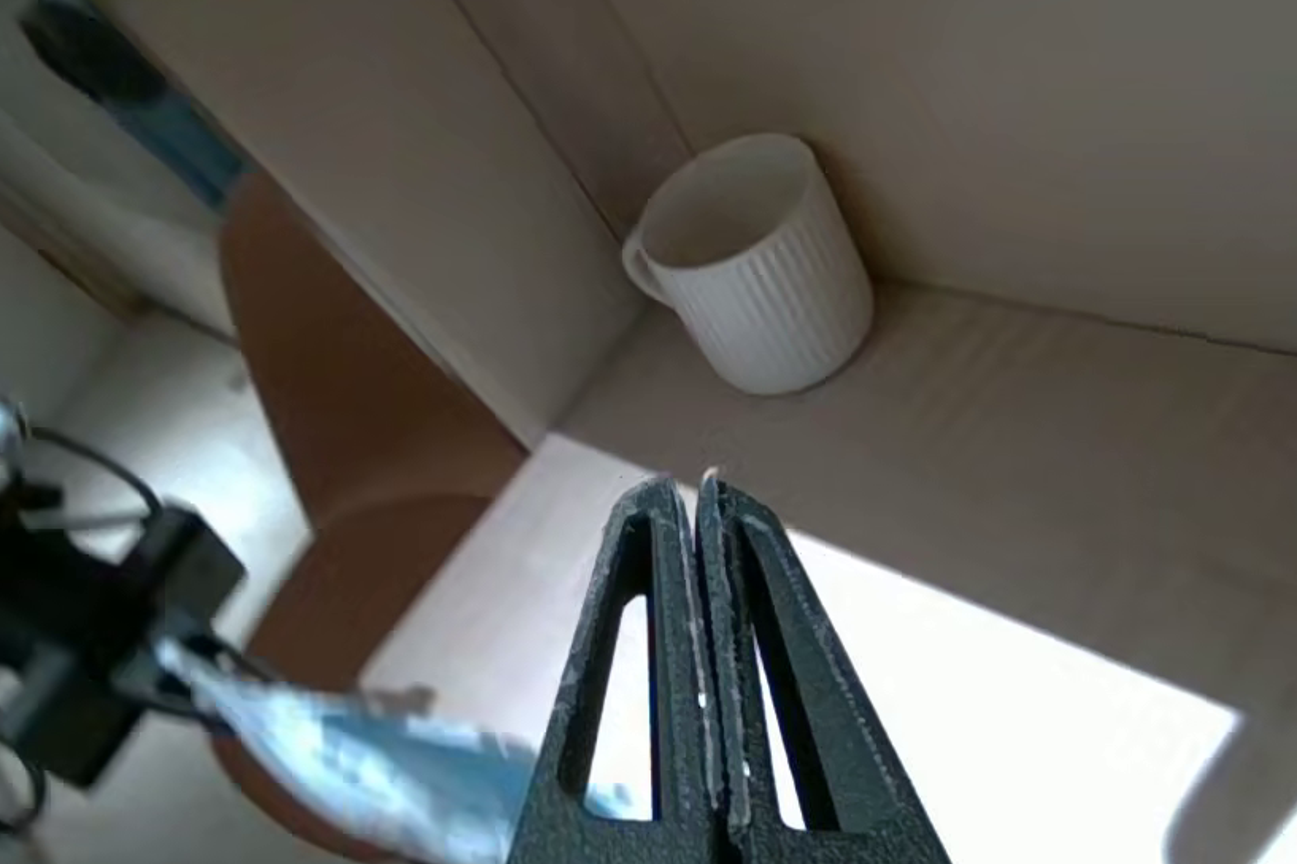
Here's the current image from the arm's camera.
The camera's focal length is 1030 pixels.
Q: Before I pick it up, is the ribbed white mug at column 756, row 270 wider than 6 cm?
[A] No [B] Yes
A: B
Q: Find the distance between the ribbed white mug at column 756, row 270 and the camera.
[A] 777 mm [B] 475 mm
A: B
